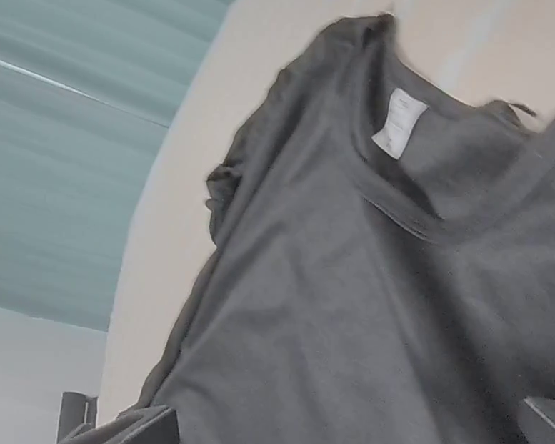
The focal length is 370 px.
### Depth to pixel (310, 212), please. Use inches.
Looks like 8.8 inches.

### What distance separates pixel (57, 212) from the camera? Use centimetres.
Its depth is about 183.2 centimetres.

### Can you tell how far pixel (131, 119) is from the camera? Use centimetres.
I'd say 159.7 centimetres.

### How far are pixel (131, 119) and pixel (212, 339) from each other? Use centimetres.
Around 152.7 centimetres, point to point.

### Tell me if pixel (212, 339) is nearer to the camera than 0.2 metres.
Nope

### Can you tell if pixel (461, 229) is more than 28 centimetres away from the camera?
Nope

